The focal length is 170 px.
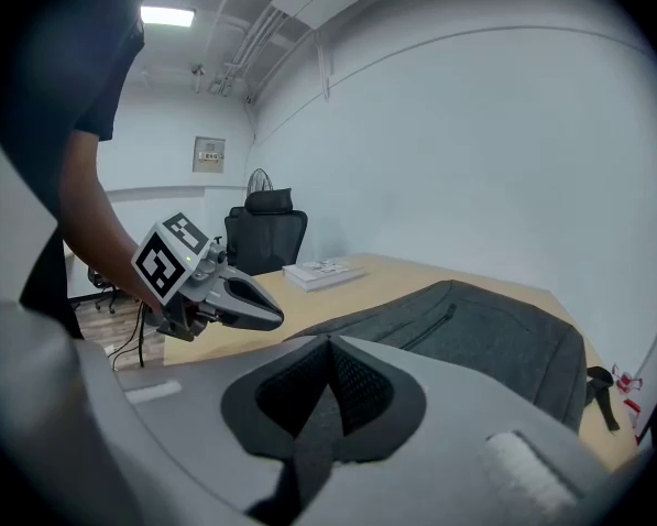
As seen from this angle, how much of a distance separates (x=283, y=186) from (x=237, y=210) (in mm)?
1078

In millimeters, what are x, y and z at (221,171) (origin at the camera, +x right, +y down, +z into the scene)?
(-1629, -1379, 2052)

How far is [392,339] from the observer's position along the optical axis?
0.755 feet

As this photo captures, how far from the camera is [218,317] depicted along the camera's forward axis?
0.171 m

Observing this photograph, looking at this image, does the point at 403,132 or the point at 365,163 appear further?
the point at 365,163

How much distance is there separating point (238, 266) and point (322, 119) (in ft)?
4.329

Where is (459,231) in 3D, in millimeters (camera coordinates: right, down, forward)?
(601, -138, 636)

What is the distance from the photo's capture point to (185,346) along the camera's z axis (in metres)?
0.229

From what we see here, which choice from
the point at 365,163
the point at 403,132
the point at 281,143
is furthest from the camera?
the point at 281,143

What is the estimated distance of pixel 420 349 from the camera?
20.4 cm

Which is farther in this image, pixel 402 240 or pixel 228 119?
pixel 228 119

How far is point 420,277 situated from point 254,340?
1.949 feet

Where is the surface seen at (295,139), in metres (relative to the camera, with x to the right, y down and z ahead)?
(-0.331, -1.228, 1.389)

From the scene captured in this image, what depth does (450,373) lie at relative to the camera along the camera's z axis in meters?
0.055

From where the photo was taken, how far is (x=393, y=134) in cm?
74.5

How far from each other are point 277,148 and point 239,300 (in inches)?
82.00

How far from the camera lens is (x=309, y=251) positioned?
1542 millimetres

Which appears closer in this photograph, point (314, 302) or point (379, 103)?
point (314, 302)

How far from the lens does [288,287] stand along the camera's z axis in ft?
1.651

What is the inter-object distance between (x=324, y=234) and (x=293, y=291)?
91.9cm

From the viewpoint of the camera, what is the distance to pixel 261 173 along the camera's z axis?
1250 mm

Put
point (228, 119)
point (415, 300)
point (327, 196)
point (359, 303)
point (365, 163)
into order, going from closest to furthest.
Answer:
point (415, 300) → point (359, 303) → point (365, 163) → point (327, 196) → point (228, 119)

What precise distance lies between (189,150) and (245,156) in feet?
2.860
